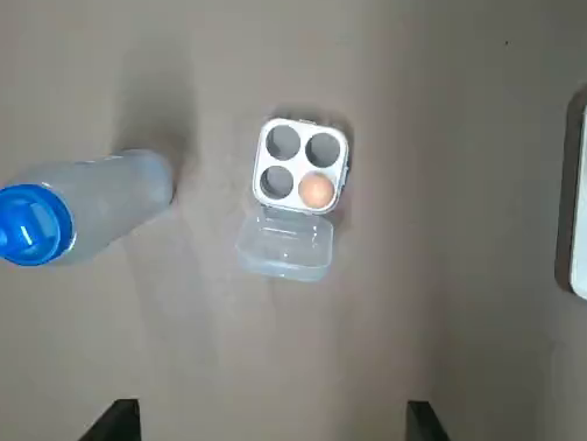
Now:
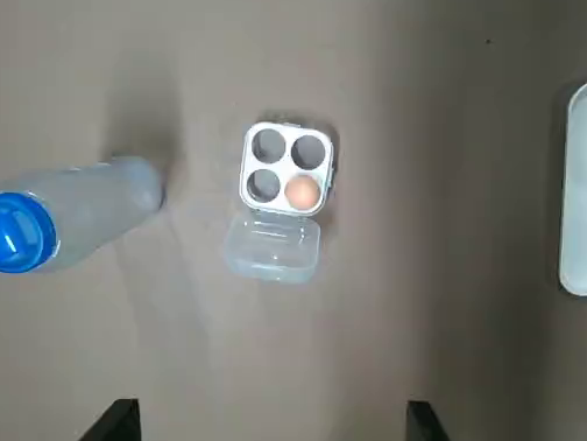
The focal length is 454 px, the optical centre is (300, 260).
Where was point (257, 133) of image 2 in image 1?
[272, 129]
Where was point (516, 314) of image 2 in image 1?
[525, 317]
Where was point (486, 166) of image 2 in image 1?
[500, 168]
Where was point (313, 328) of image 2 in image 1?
[322, 327]
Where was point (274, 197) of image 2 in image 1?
[287, 195]
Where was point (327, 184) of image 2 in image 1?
[341, 183]
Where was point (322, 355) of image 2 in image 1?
[329, 354]
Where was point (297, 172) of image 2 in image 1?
[311, 169]
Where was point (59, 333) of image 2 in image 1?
[66, 326]
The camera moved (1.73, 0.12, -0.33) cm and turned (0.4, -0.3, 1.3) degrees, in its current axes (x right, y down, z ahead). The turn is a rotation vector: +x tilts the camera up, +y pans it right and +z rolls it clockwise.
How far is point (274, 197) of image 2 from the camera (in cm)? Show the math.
In image 1: (287, 195)
Lens distortion: small
With the camera's turn undone = (287, 195) rotated by (-0.4, 0.3, -1.3) degrees = (288, 199)
Shift in x = 288 - 274 = 14 px
Pixels from centre = 288 - 300 = -12 px
Depth = (focal length * move right - pixels from centre * move ahead) / shift = (454 * 1.73 - (-12) * (-0.33)) / 14 = (785.42 - 3.96) / 14 = 781.46 / 14 = 55.8 cm
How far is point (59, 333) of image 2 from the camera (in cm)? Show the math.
In image 1: (66, 326)
Lens distortion: small
With the camera's turn undone = (66, 326) rotated by (-0.4, 0.3, -1.3) degrees = (70, 334)
Shift in x = 70 - 59 = 11 px
Pixels from centre = 70 - 300 = -230 px
Depth = (focal length * move right - pixels from centre * move ahead) / shift = (454 * 1.73 - (-230) * (-0.33)) / 11 = (785.42 - 75.9) / 11 = 709.52 / 11 = 64.5 cm
